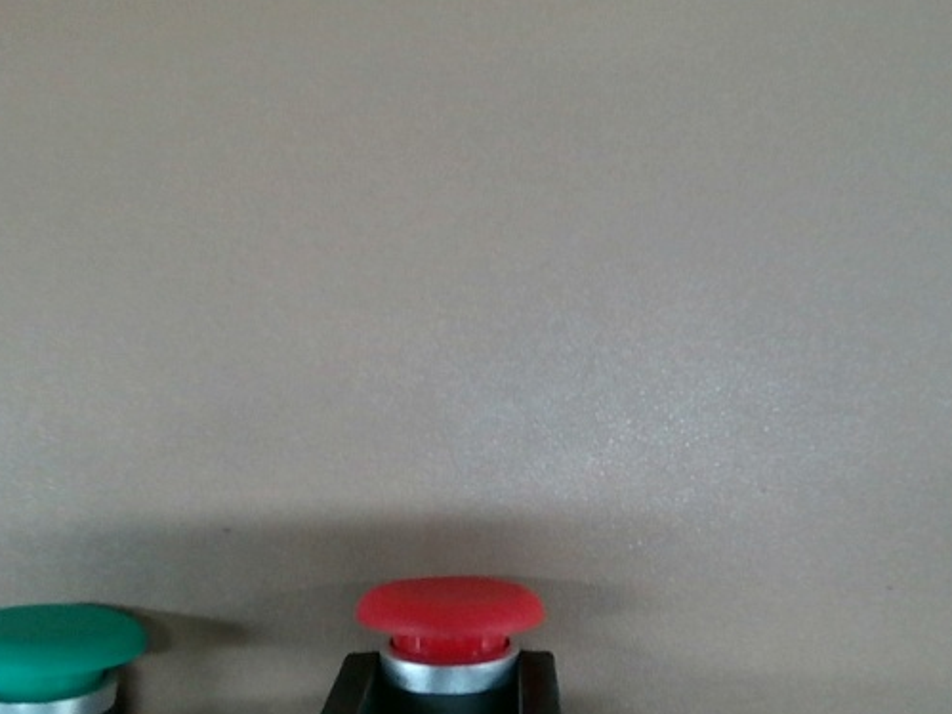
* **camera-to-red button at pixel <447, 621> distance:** 144 mm
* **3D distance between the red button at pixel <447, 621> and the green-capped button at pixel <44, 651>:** 85 mm
